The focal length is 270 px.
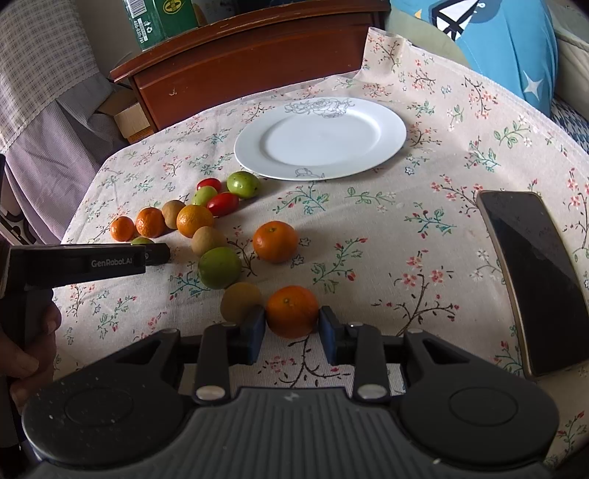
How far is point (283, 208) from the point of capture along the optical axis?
246 millimetres

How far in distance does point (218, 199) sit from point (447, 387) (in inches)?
9.31

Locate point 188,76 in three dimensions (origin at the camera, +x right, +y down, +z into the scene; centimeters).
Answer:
(-17.7, -29.5, 38.3)

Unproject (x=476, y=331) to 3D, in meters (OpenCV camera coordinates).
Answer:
(0.117, 0.053, 0.138)

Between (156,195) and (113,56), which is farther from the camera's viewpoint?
(113,56)

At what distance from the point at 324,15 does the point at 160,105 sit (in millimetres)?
328

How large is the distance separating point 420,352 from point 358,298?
103 mm

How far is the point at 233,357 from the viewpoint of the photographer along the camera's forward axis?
0.093 metres

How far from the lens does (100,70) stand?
1.925 feet

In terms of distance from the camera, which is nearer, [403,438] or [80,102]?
[403,438]

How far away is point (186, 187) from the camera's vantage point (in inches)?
11.87

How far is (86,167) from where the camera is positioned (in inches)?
19.83

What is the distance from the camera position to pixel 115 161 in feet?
1.396

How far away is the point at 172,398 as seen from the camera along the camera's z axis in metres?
0.051

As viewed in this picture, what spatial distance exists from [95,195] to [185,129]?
19.4cm

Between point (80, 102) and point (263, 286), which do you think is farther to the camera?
point (80, 102)

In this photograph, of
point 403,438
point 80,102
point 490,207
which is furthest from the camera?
point 80,102

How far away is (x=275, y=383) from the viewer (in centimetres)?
14.9

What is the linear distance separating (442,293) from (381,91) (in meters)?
0.351

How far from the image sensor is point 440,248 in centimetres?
18.2

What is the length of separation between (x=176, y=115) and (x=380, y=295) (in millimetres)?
469

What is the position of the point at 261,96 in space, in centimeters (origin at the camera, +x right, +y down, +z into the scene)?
(-5.2, -26.5, 42.8)

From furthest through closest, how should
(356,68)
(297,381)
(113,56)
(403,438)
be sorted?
1. (113,56)
2. (356,68)
3. (297,381)
4. (403,438)
